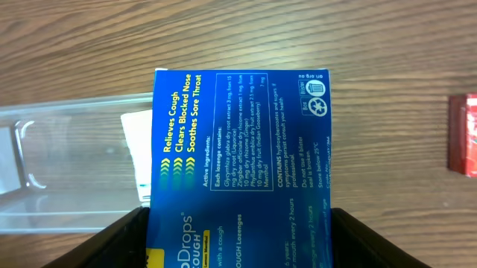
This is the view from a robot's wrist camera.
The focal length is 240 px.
If you read the photo like a line of English text, does the red box at 463,103 come after or before the middle? Answer: after
Which direction, right or left, would a camera pan that heads toward the container at 71,188? Answer: left
